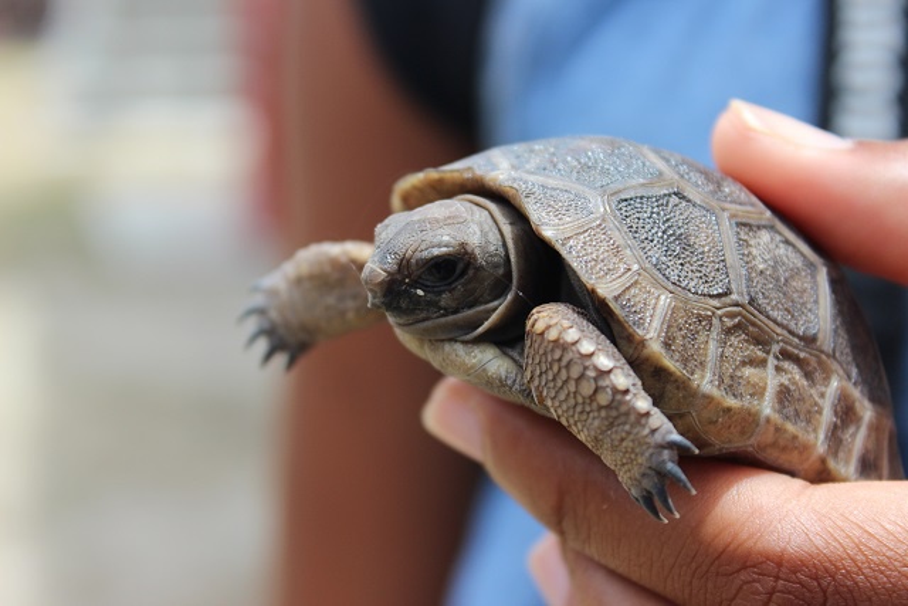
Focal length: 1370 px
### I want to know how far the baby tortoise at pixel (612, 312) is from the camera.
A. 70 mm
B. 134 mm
B.

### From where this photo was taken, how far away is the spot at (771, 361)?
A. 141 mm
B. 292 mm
A.

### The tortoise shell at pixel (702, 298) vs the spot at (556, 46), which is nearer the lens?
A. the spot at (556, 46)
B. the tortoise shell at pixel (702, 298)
B.

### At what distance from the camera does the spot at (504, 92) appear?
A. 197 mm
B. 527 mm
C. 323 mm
A.

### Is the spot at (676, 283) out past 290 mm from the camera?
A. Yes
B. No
B.

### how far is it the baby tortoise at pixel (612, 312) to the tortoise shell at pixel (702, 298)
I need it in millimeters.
10 mm

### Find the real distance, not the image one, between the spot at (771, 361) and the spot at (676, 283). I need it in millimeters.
14 mm

